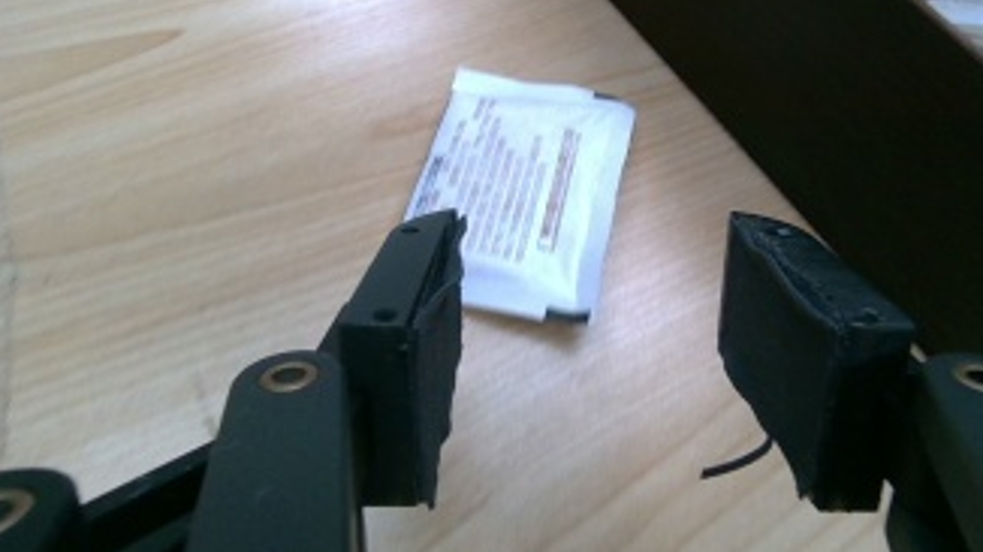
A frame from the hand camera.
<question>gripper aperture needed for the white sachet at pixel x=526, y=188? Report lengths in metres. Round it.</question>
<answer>Roughly 0.05 metres.</answer>
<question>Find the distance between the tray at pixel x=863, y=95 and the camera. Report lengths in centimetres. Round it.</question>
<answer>Close to 14 centimetres.</answer>
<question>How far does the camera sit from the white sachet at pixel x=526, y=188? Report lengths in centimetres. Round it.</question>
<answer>Roughly 16 centimetres.</answer>
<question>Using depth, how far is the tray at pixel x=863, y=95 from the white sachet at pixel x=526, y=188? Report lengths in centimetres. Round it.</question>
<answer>Somewhere around 8 centimetres.</answer>
